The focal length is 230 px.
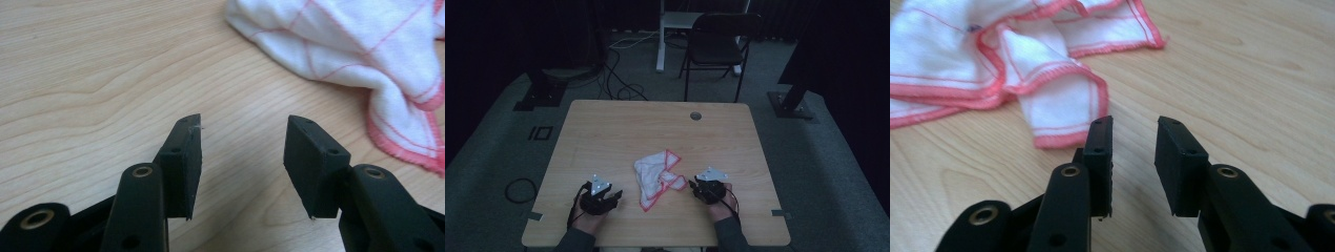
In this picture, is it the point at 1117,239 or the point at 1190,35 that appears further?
the point at 1190,35

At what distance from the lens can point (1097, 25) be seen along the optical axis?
19.9cm

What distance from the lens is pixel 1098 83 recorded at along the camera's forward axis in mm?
133

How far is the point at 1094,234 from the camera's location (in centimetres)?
11.6

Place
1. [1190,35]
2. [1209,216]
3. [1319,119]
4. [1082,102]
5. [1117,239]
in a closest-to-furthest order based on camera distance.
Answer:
1. [1209,216]
2. [1117,239]
3. [1082,102]
4. [1319,119]
5. [1190,35]

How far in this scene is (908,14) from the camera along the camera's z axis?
126mm

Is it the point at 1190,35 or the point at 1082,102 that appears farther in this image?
the point at 1190,35

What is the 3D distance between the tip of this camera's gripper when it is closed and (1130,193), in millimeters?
35

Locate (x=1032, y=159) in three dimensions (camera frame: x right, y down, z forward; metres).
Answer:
(-0.047, 0.020, 0.135)

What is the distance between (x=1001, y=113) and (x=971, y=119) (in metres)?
0.019

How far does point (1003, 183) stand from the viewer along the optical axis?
12.7 centimetres

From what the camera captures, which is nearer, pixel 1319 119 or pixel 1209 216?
pixel 1209 216

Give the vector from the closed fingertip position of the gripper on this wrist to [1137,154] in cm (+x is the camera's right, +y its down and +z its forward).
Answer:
(0.6, 1.1, 2.8)

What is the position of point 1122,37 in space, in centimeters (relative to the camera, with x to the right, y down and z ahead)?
(0.9, -7.4, 19.0)

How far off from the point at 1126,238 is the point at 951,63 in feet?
0.465

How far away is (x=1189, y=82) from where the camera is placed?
173mm

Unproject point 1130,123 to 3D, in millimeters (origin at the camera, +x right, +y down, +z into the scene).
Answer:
(12, -2, 151)

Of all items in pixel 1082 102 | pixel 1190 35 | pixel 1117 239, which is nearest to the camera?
pixel 1117 239

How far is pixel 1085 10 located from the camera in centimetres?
19.0

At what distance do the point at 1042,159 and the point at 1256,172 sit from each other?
5.09 inches

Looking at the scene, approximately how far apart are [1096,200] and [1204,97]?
123 mm

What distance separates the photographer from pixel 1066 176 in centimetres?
6.9

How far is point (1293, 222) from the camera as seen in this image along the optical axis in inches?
2.39

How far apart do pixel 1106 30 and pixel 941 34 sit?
0.385 feet

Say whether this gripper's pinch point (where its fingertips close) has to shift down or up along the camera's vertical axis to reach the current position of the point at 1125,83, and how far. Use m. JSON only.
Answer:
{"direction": "up", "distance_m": 0.038}

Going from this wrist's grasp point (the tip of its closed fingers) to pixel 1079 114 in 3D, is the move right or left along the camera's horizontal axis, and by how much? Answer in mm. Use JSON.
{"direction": "left", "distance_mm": 28}

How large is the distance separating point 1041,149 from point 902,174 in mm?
77
